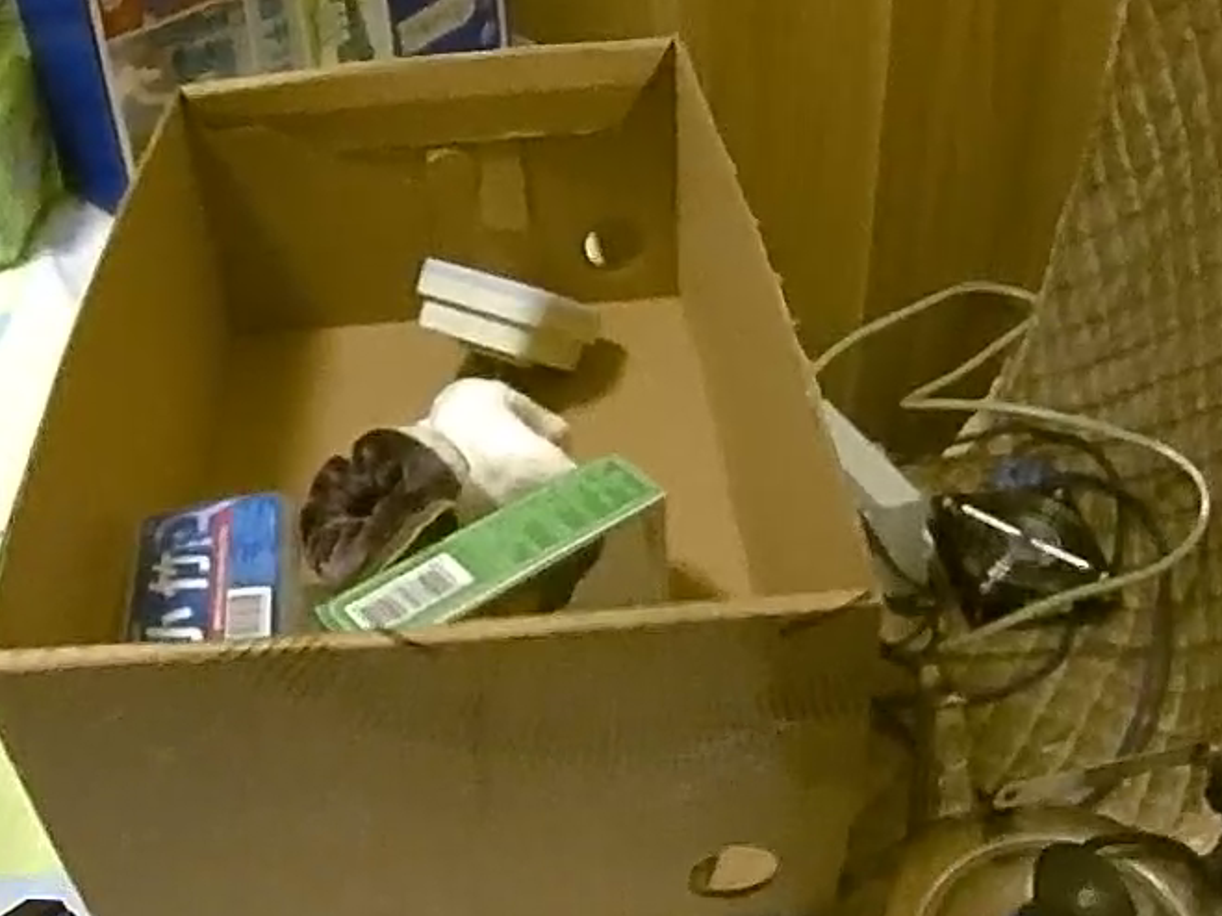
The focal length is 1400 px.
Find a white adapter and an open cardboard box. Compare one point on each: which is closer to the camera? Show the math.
White adapter: at (501, 312), depth ≈ 54.5 cm
Open cardboard box: at (436, 766), depth ≈ 33.3 cm
Compare the depths: 33.3 < 54.5
Closer: open cardboard box
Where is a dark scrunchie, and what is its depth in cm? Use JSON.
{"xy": [371, 488], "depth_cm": 45.3}
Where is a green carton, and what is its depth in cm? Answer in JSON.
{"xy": [492, 547], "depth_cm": 43.3}
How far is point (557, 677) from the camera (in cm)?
31.5
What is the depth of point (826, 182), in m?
1.000
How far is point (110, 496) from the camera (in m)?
0.425
